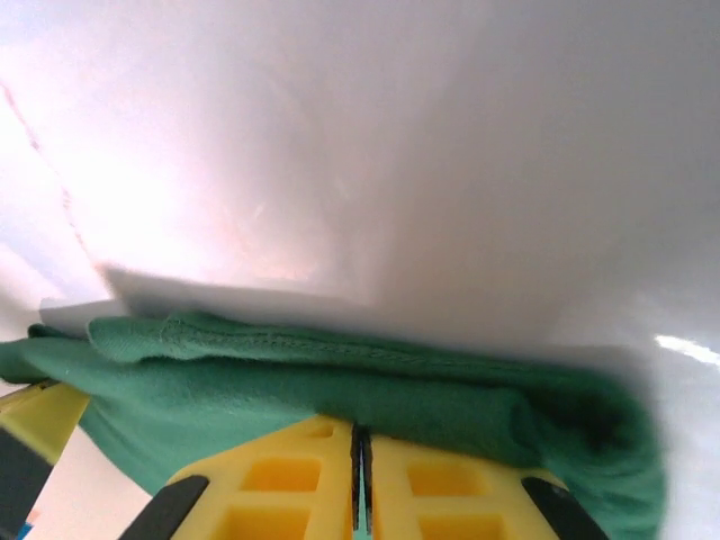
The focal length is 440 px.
In this image, is the green cloth at (186, 387) less than 200 mm from the tips of the fingers?

yes

